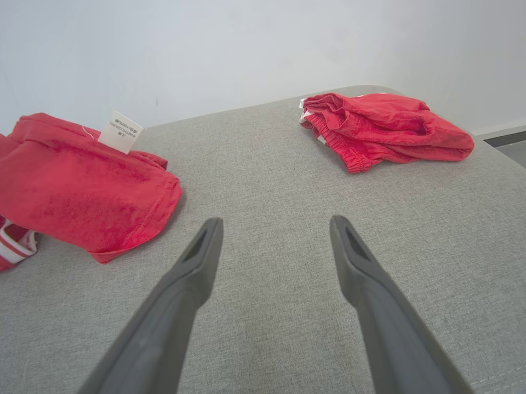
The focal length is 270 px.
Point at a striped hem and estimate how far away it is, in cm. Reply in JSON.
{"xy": [12, 245], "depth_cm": 23.0}
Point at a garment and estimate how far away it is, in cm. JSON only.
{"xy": [60, 185], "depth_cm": 20.7}
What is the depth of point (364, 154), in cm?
26.8
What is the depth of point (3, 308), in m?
0.208
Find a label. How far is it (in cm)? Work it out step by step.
Position in the image: (121, 131)
Edges: (112, 147), (129, 118)
Size in the image = √((129 - 112)² + (147 - 118)²) = 34 px
Real size ≈ 2.9 cm
Depth = focal length · real size / size in the image = 270 · 2.9 / 34 = 23.0 cm
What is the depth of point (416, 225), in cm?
22.8
